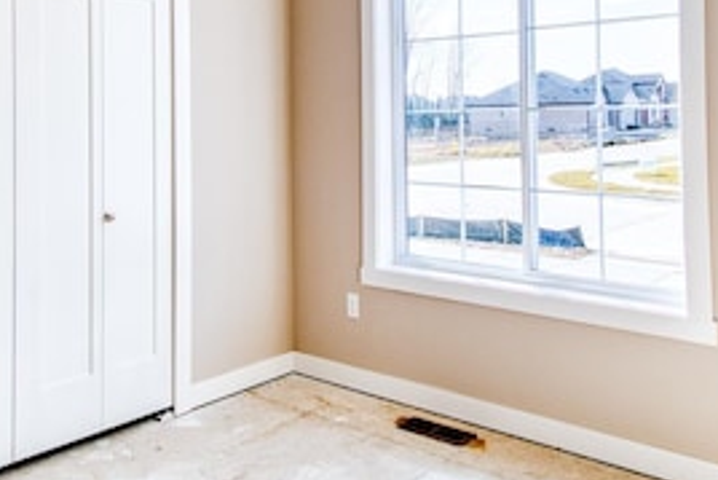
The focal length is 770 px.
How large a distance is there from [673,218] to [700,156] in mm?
304

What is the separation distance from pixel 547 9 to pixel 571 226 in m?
0.92

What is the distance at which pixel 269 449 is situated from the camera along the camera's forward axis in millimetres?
3293

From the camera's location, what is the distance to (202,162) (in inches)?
144

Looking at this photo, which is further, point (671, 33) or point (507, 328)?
point (507, 328)

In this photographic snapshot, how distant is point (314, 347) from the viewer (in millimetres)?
4141

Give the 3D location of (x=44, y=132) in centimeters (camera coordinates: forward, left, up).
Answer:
(305, 124, 44)

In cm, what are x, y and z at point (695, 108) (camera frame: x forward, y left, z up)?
(268, -119, 47)

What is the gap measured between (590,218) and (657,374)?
0.63 metres

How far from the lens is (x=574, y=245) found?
3233mm

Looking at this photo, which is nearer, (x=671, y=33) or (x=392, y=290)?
(x=671, y=33)

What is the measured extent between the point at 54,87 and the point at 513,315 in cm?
209

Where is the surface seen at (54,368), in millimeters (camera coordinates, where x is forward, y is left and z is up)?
(3229, 1205, -485)

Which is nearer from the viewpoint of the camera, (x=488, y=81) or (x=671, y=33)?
(x=671, y=33)

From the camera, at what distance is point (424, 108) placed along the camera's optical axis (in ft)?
12.0

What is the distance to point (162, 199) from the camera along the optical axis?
3514 mm

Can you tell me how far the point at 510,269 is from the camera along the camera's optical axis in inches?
136

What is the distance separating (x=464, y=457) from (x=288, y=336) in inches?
52.8

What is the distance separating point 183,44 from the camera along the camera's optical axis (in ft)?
11.4

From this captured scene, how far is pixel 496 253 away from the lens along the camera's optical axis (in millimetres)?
3508

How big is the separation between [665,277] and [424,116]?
1.32 metres
